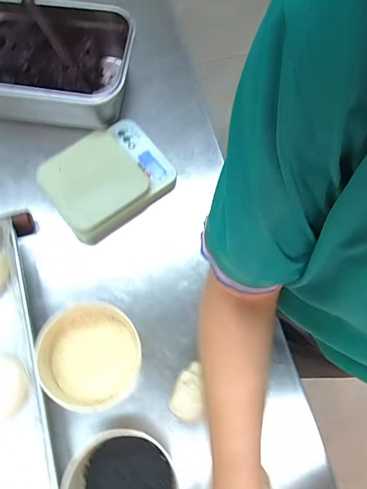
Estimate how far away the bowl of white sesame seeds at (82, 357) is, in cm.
47.2
